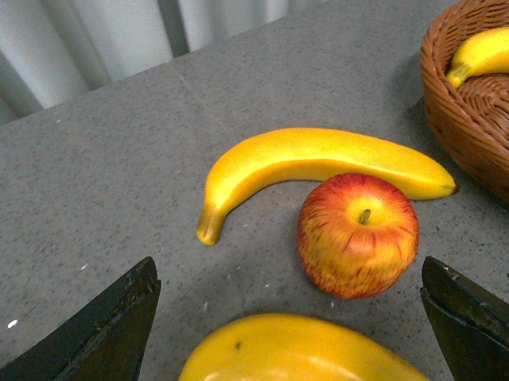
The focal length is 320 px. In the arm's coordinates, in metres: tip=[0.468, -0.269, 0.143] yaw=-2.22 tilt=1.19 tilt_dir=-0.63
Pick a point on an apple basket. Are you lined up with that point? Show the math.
Apple basket: pixel (467, 117)
Going straight down, the gripper lands at: (276, 331)
Offset right in the picture: about 0.132 m
Offset up in the picture: about 0.128 m
Picture right, in the arm's axes = (cos(yaw), sin(yaw)) = (cos(-2.22), sin(-2.22)) = (-0.605, -0.797)
Picture up, in the arm's axes = (-sin(yaw), cos(yaw)) = (0.797, -0.605)
Move = offset right * picture right + offset up * picture up = 0.132 * (-0.605, -0.797) + 0.128 * (0.797, -0.605) = (0.022, -0.183) m
New position = tip + move = (0.468, -0.269) + (0.022, -0.183) = (0.490, -0.452) m
Length of the move = sqrt(0.022^2 + (-0.183)^2) = 0.184 m
Lined up (within 0.02 m)? 0.184 >= 0.02, so no
